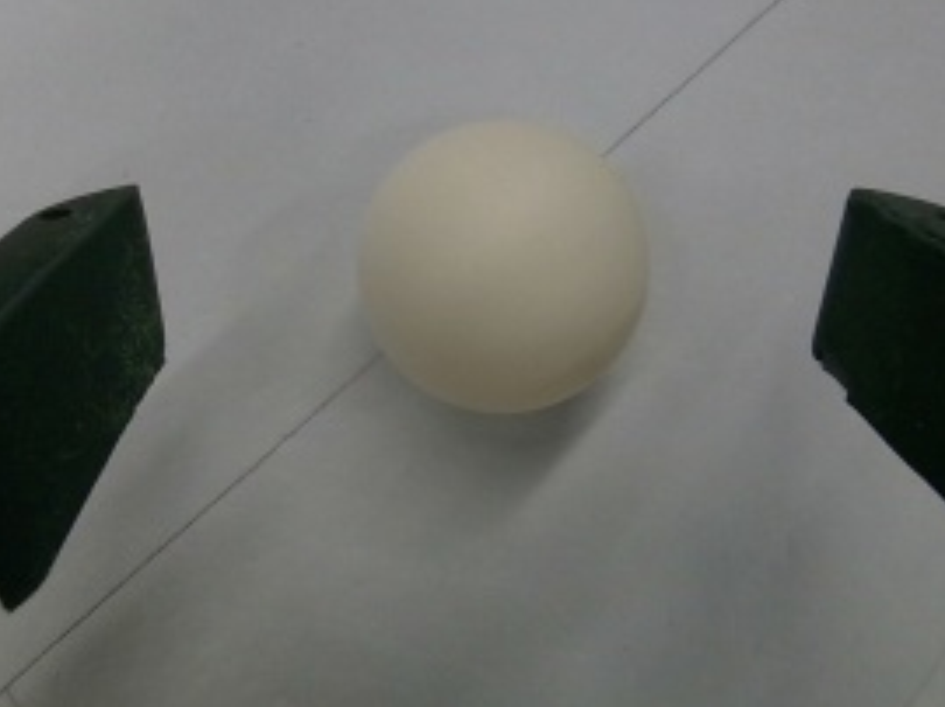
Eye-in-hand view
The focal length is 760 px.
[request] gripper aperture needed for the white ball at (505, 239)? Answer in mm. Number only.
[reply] 36
